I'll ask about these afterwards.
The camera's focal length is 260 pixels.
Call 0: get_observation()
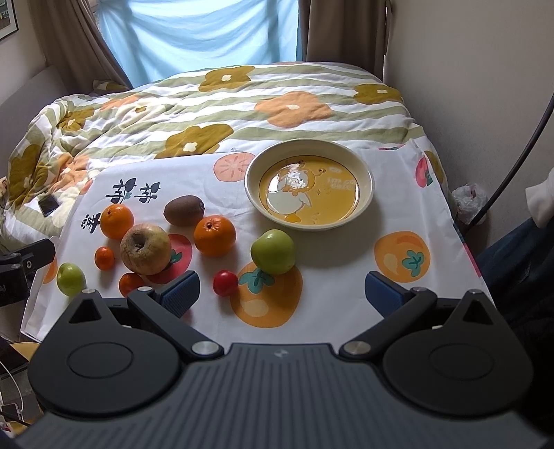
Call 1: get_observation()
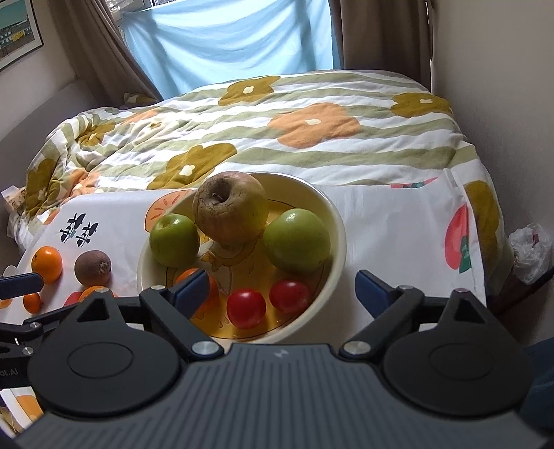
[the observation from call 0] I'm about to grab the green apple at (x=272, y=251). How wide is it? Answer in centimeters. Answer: 5.6 cm
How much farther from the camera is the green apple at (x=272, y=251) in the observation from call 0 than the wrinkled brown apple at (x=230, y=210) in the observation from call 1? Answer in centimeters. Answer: 8.6 cm
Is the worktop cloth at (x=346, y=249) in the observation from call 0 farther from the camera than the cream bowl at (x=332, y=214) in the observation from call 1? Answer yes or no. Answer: yes
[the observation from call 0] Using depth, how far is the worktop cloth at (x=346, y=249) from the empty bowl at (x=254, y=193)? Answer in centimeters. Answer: 16.0 cm
